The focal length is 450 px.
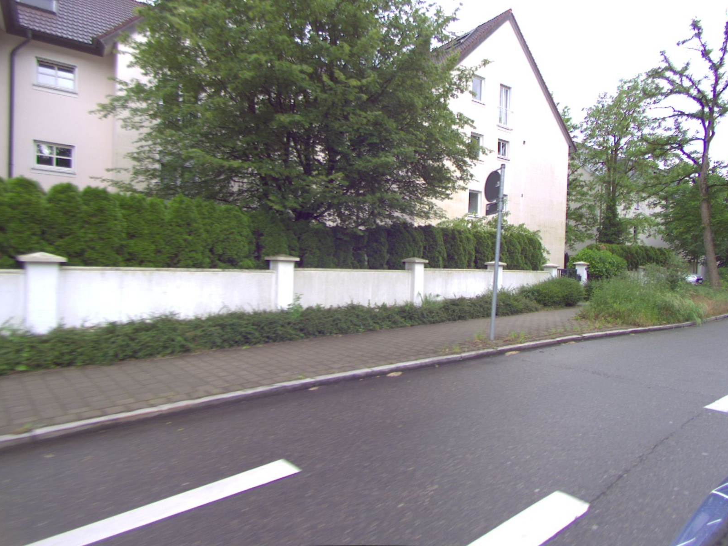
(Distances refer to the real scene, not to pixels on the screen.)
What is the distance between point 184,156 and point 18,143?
986 cm

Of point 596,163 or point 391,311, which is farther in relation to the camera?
point 596,163

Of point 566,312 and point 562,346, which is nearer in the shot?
point 562,346

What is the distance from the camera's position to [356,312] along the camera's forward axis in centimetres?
946

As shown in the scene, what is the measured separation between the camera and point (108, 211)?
7088 mm

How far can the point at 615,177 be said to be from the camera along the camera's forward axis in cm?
3039

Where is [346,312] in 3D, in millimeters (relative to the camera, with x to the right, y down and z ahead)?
(-369, 803, 9447)

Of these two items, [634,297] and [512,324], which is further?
[634,297]

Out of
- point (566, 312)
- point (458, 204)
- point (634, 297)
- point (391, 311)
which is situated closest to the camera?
point (391, 311)

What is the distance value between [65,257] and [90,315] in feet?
2.91

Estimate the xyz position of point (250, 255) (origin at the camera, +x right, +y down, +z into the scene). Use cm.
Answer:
(-228, -35, 910)

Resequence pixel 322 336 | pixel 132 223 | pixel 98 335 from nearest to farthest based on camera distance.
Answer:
pixel 98 335 → pixel 132 223 → pixel 322 336

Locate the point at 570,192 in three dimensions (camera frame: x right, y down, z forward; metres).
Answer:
(14.58, -5.47, 31.77)

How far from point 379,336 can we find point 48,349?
16.9ft

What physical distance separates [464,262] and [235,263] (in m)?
7.11

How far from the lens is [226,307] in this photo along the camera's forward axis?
811cm

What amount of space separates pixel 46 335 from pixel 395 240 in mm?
7654

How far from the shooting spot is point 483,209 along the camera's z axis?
865 inches

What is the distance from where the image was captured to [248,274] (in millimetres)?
8425

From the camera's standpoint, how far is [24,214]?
6.37 meters

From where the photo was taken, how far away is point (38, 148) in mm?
17865

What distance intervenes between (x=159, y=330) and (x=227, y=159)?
11.3 ft

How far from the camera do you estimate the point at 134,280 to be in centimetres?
709
